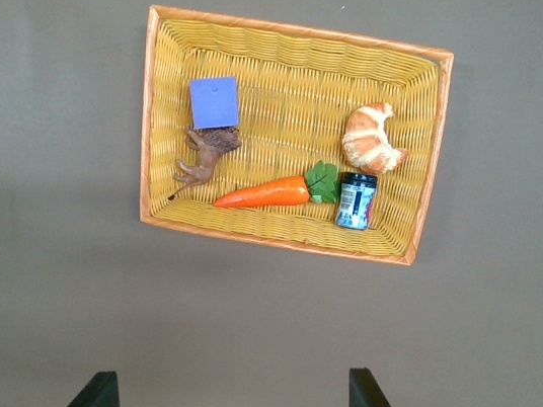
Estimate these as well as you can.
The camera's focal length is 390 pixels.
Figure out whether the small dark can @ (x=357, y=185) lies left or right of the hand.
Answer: right
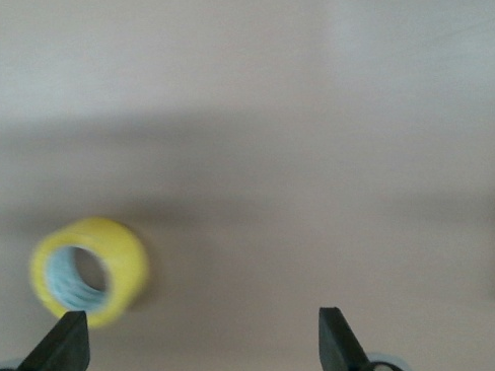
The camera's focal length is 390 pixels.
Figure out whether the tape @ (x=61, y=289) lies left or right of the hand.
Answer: left
